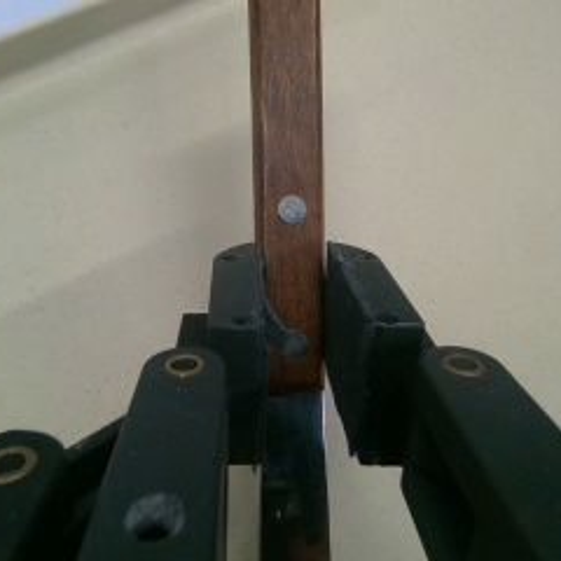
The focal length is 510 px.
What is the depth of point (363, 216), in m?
0.156
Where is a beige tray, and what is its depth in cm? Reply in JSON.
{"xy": [8, 199], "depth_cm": 13.2}
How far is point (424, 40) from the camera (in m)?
0.185
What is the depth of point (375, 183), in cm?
16.0
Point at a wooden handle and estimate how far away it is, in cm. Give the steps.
Location: (286, 101)
Opposite edges: (256, 197), (322, 195)
Span in pixels = √((322 − 256)² + (197 − 195)²) = 66 px
Actual span ≈ 1.2 cm
Depth = focal length × actual span / span in pixels = 510 × 1.2 / 66 = 9.3 cm
